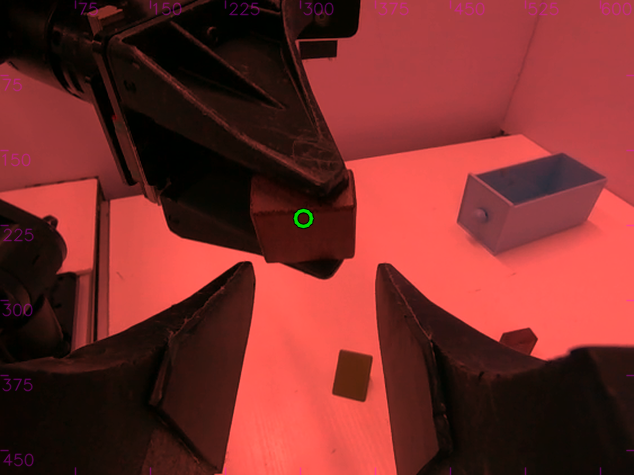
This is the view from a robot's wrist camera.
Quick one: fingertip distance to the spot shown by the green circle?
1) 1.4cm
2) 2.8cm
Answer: 2
